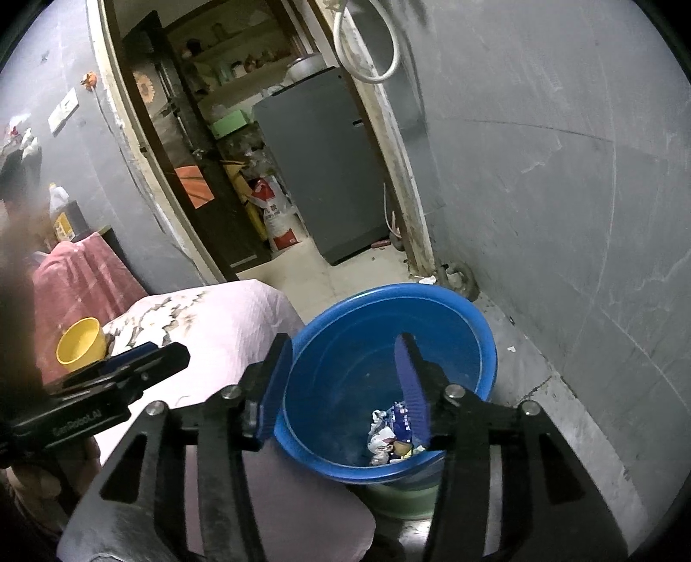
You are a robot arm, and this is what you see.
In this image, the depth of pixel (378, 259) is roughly 48.5 in.
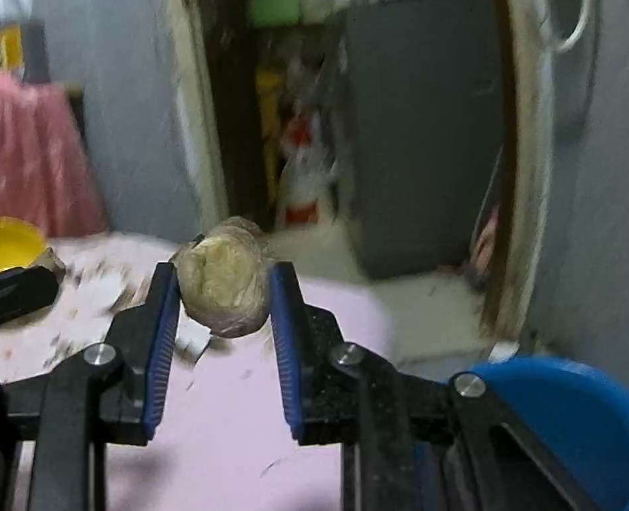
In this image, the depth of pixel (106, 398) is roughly 2.8 in.
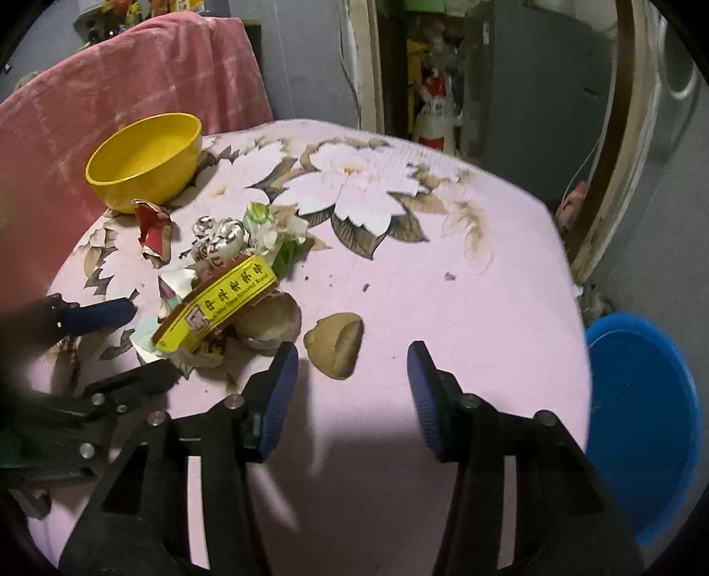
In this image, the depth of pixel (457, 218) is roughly 6.8 in.
